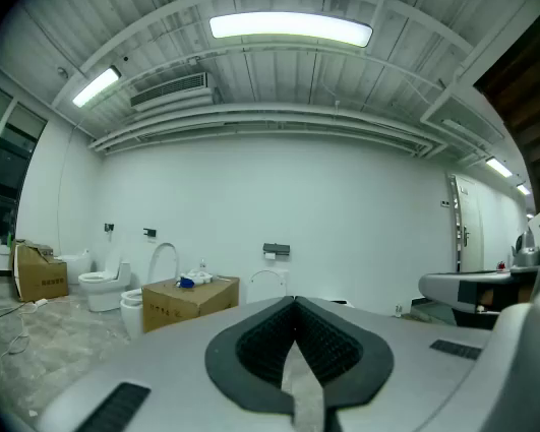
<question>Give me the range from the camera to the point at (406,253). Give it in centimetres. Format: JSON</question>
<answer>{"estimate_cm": 146}</answer>
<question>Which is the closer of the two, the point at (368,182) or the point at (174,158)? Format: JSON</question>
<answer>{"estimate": "point at (368,182)"}</answer>
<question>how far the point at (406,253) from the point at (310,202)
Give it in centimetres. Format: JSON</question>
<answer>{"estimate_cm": 141}</answer>
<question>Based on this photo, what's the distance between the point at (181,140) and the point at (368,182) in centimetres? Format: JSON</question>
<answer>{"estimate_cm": 277}</answer>
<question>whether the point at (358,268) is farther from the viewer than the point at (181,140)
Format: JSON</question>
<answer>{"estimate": false}</answer>
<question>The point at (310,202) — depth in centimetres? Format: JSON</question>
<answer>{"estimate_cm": 172}</answer>
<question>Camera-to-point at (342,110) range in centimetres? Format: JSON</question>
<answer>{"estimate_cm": 143}</answer>
